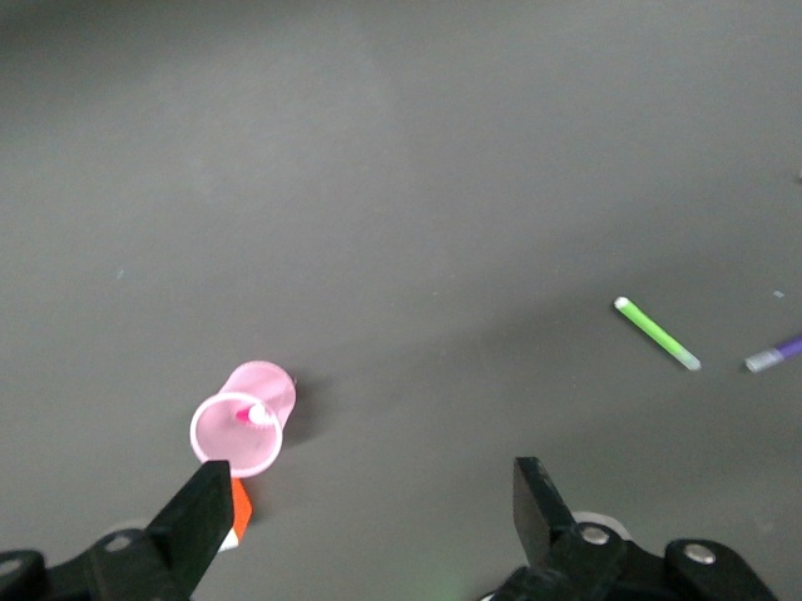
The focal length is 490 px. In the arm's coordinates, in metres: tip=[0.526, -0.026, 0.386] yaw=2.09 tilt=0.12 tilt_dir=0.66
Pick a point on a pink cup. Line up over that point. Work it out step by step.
Pink cup: pixel (260, 391)
Where the gripper would land: (389, 288)
Gap right in the picture ≈ -0.139 m
Gap up in the picture ≈ -0.098 m
Picture right, in the arm's axes = (cos(yaw), sin(yaw)) = (cos(2.09), sin(2.09)) = (-0.496, 0.868)
Picture up, in the arm's axes = (-sin(yaw), cos(yaw)) = (-0.868, -0.496)
Move = gap right * picture right + gap up * picture up = -0.139 * (-0.496, 0.868) + (-0.098) * (-0.868, -0.496) = (0.154, -0.072) m
Goal = tip + move = (0.526, -0.026) + (0.154, -0.072) = (0.680, -0.098) m
Length of the move = sqrt(0.154^2 + (-0.072)^2) = 0.170 m
Lined up before moving (within 0.02 m)? 0.170 >= 0.02, so no
